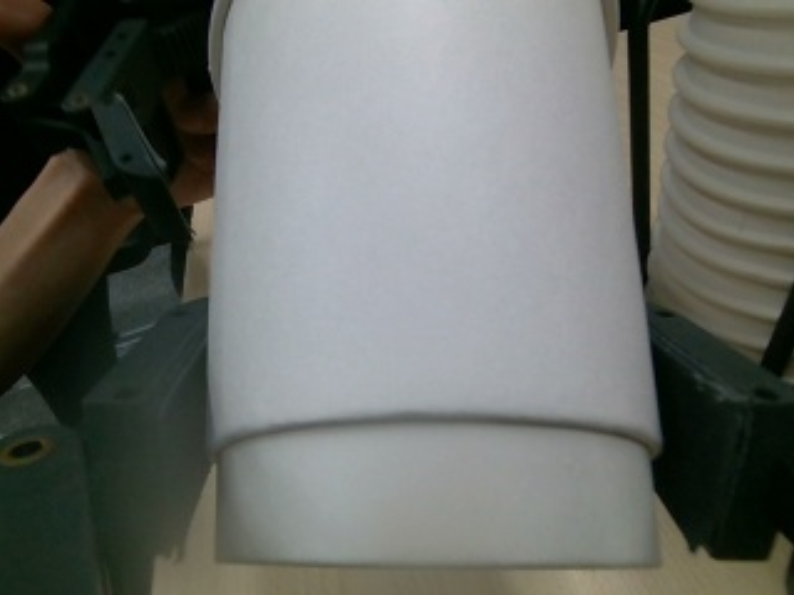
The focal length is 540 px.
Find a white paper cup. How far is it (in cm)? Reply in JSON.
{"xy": [425, 286], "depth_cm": 5.9}
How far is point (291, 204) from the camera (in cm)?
6.3
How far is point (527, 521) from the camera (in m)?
0.054
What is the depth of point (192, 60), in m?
0.182
